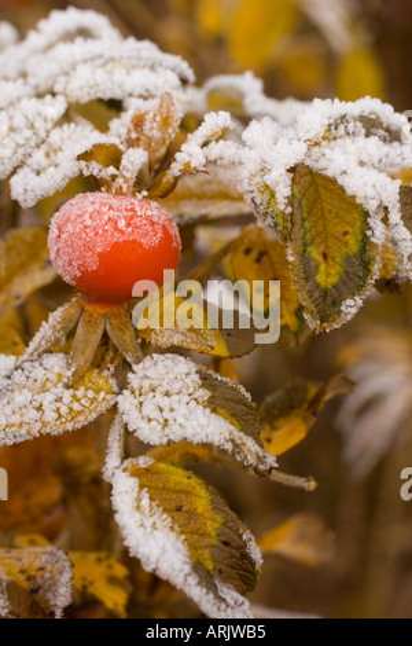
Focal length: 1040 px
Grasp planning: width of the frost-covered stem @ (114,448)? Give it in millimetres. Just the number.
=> 3
